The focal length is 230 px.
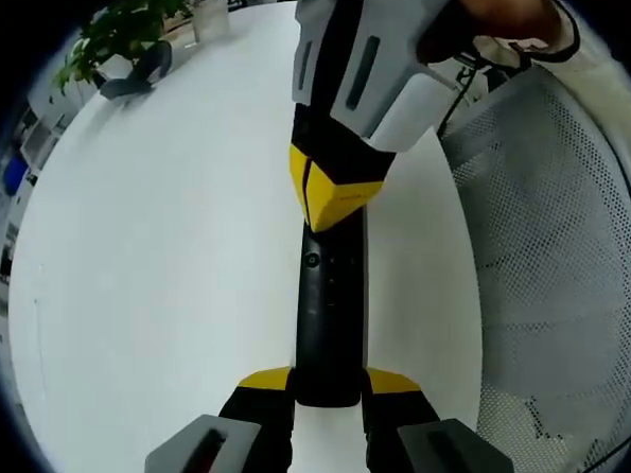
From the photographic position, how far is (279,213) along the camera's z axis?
0.159m

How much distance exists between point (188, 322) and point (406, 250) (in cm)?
16.2

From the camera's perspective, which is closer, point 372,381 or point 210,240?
point 372,381

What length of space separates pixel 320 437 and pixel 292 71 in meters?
0.378

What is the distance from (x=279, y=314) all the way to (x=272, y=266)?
3.1cm

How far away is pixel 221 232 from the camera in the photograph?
154 millimetres

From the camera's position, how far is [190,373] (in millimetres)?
116

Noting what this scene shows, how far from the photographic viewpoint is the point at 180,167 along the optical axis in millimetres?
180

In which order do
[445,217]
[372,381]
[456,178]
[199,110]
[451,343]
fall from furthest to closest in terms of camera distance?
[199,110]
[456,178]
[445,217]
[451,343]
[372,381]

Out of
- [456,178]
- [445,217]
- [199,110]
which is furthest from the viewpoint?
[199,110]

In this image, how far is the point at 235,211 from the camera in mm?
160

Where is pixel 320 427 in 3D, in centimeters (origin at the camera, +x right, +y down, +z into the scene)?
(0.1, 12.1, 10.5)

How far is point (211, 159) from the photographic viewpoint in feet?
0.593

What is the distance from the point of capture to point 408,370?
0.386 ft

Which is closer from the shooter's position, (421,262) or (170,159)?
(421,262)

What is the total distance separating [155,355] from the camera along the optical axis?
11.9 cm

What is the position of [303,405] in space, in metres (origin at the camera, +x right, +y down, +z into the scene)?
(-0.009, 0.098, 0.104)

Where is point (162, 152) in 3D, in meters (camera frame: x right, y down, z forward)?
(-0.167, -0.095, 0.190)

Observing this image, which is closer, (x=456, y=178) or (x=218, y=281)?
(x=218, y=281)

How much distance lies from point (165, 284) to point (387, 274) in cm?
16.2

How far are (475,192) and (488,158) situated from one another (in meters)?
0.035

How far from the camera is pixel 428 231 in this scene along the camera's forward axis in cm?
15.4

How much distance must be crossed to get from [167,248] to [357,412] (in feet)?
0.596
